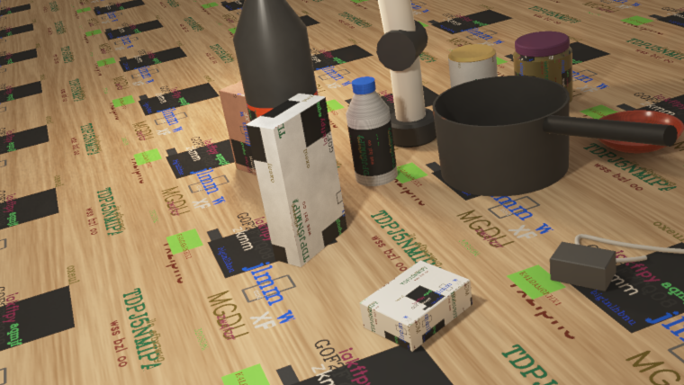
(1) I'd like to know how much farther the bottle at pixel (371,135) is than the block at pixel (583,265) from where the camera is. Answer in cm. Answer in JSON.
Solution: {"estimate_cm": 24.2}
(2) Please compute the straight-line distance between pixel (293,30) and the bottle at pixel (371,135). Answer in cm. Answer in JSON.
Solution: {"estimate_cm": 18.7}
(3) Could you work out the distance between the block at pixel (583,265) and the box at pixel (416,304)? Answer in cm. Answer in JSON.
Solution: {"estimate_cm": 17.2}
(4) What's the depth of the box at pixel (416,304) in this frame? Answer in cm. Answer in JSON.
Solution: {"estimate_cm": 77.8}
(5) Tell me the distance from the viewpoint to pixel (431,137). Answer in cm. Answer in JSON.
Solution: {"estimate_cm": 116.9}
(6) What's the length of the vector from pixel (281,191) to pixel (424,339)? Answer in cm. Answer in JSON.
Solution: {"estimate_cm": 23.1}
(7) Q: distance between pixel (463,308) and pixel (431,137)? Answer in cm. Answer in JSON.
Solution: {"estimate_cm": 41.3}
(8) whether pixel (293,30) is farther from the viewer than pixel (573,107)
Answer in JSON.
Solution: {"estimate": false}
